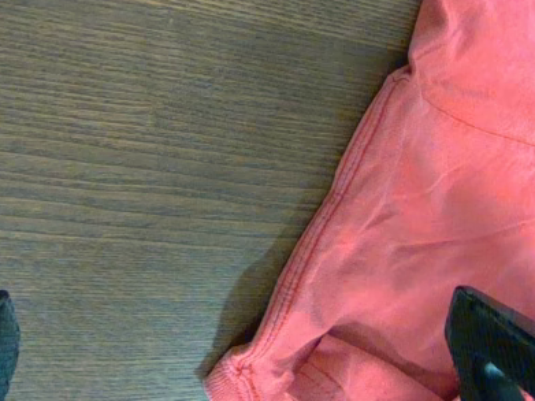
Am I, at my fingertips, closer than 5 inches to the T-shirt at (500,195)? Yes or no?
no
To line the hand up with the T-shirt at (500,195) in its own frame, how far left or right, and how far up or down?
right: 5.8 inches, then down: 2.2 inches
